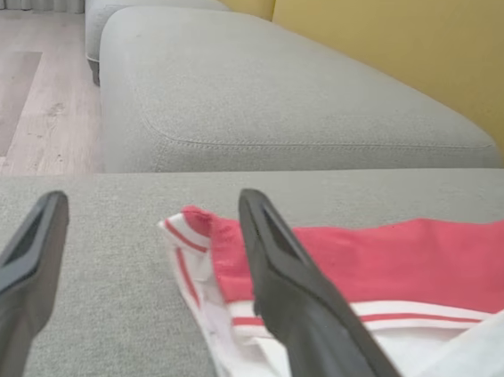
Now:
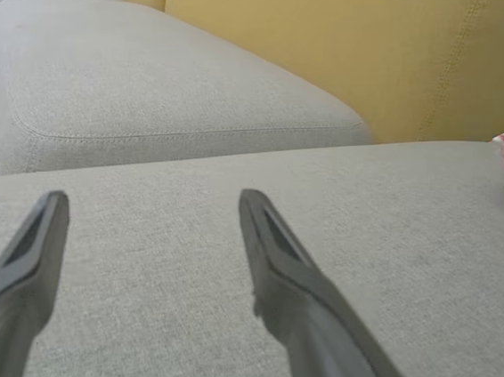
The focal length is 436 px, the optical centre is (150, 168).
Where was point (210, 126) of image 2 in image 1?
[332, 139]
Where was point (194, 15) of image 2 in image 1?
[305, 26]
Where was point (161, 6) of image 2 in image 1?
[269, 16]
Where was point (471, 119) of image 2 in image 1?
out of view
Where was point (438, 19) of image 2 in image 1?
out of view
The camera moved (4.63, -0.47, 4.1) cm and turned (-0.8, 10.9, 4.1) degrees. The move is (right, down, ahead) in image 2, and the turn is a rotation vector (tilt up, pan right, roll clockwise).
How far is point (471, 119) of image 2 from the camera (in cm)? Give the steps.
In image 1: out of view, so can't triangulate
Estimated depth ≈ 65.1 cm
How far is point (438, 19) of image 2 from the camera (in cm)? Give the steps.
In image 1: out of view, so can't triangulate
Estimated depth ≈ 61.8 cm
